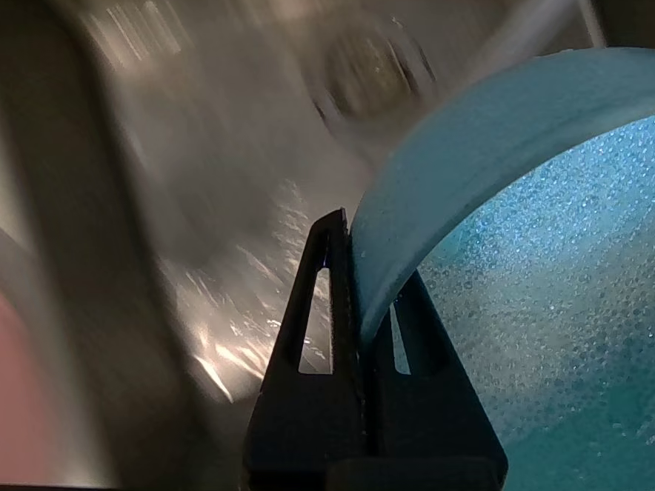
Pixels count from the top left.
Taking depth into account, what's the distance between the point at (13, 164) and the point at (179, 134), in millimetres? around 220 millimeters
Say the depth of the point at (32, 152). (in millimetres) around 243 millimeters
Say the depth of the point at (215, 204). (in millimetres) around 428 millimeters
The point at (213, 341) closer than 600 millimeters to the lens? yep
The point at (272, 70) or the point at (6, 311), farther from camera? the point at (272, 70)
